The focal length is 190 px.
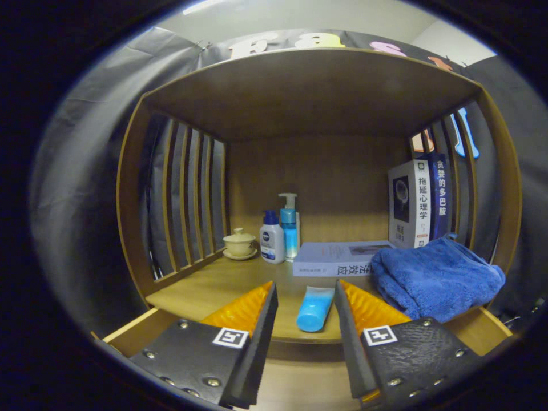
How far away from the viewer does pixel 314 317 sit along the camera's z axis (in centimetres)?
16.2

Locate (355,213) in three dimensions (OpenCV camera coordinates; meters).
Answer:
(0.212, 0.022, 0.457)

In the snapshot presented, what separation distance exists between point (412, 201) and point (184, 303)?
45.8cm

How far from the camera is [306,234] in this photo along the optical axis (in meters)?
0.488

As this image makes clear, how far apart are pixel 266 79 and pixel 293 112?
137mm

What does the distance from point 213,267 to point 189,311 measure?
18.6cm

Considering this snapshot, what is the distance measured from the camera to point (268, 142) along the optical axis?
51.5cm

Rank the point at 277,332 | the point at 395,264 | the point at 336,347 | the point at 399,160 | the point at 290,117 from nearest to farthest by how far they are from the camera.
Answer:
the point at 336,347 → the point at 277,332 → the point at 395,264 → the point at 290,117 → the point at 399,160

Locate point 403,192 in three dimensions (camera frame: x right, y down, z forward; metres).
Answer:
(0.275, -0.035, 0.330)

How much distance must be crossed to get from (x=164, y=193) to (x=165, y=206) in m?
0.028

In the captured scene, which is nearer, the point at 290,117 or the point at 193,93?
the point at 193,93

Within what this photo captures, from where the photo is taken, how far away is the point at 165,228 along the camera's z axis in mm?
312

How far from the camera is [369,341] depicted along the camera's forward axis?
0.050m

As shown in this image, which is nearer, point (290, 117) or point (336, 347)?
point (336, 347)

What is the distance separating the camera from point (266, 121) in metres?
0.400

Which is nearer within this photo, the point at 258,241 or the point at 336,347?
the point at 336,347

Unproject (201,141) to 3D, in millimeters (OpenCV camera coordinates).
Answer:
(-182, -176, 410)

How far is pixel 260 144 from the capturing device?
52.1 cm

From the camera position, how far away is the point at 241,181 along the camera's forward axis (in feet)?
1.746

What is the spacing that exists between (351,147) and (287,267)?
39.2 centimetres

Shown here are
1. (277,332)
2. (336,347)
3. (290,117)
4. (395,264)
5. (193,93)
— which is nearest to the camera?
(336,347)

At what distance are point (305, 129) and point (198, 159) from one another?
0.910 ft

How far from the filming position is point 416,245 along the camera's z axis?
269mm
